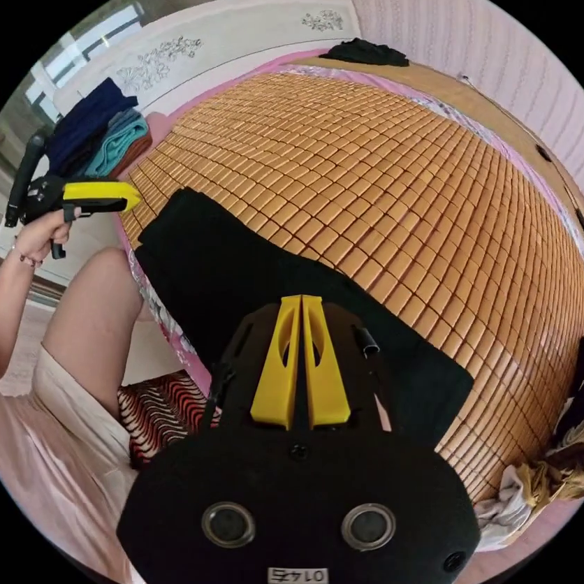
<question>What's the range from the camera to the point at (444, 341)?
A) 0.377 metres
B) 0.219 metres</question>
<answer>B) 0.219 metres</answer>
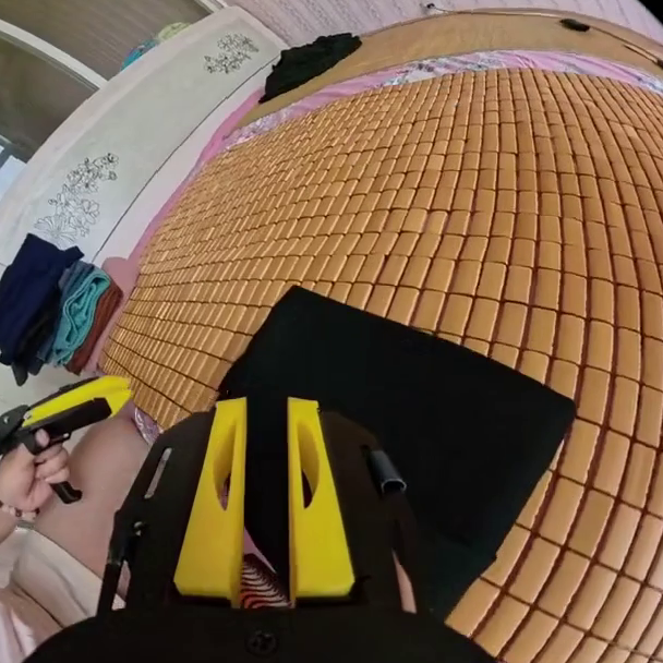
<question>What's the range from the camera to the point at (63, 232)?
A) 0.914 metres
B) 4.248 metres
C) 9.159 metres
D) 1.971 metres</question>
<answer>A) 0.914 metres</answer>
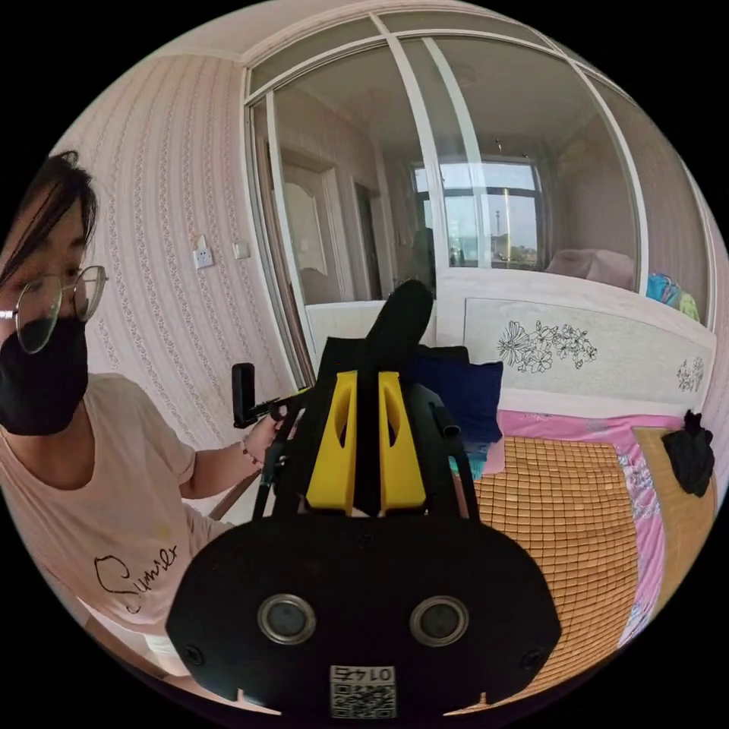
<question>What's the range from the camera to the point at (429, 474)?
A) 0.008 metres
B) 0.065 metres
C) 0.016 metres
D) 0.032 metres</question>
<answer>B) 0.065 metres</answer>
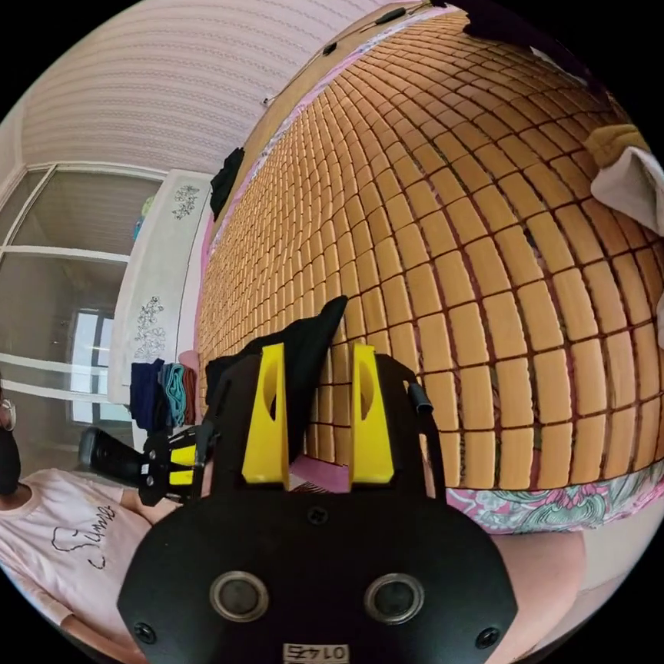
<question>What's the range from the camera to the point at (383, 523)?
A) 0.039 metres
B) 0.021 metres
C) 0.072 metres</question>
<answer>A) 0.039 metres</answer>
